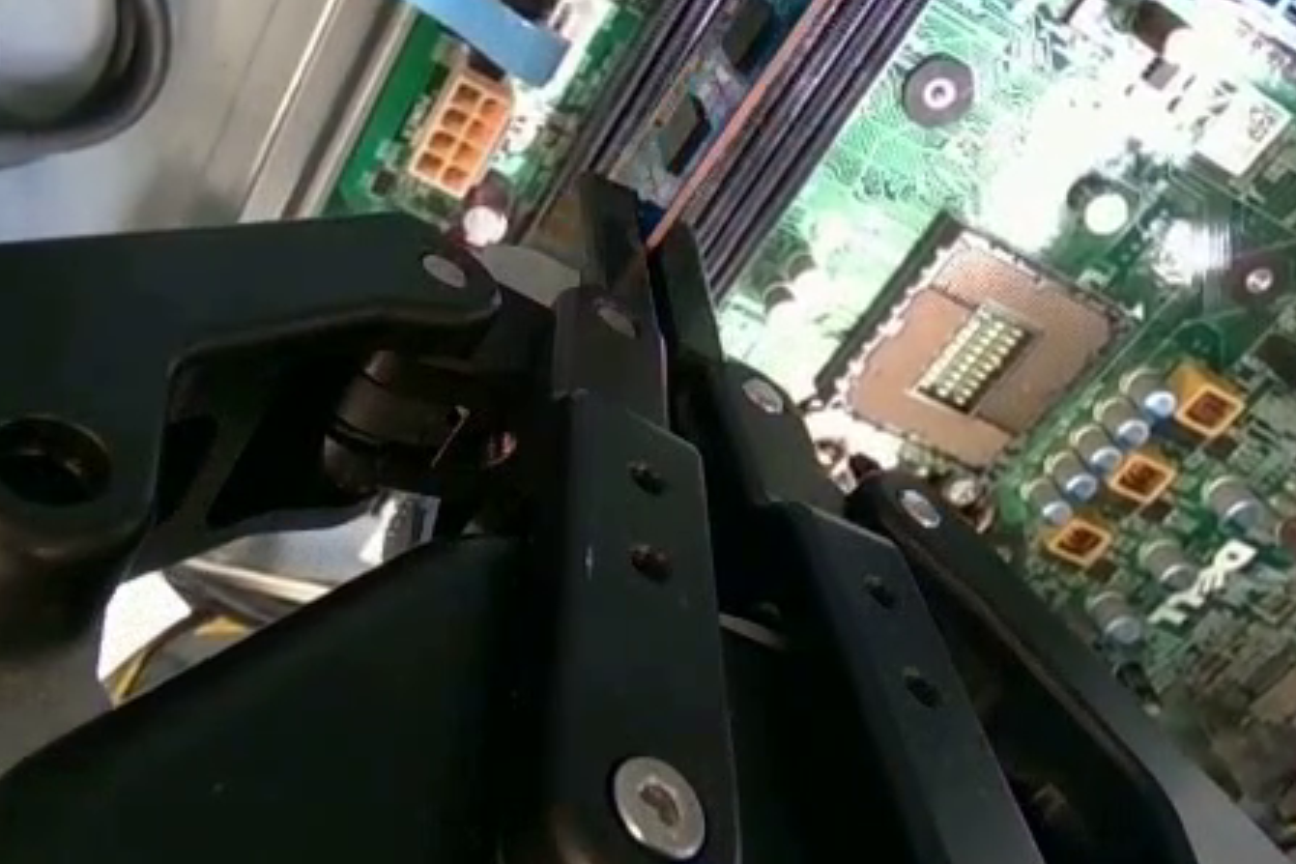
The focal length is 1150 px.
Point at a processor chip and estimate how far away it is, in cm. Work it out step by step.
Location: (969, 349)
Opposite edges: (907, 440), (1032, 265)
Size in the image = sqrt((1032 - 907)^2 + (440 - 265)^2) = 215 px
Physical size: about 4.0 cm
Depth = focal length * physical size / size in the image = 1150 * 4.0 / 215 = 21.4 cm
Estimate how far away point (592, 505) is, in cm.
8.6
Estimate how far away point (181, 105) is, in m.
0.198
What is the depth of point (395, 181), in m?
0.190
